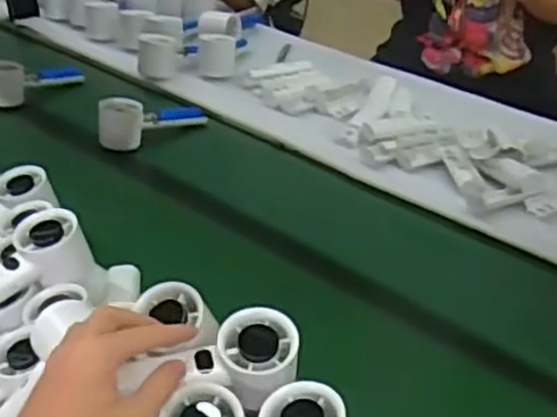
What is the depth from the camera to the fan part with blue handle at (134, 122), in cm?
106.9
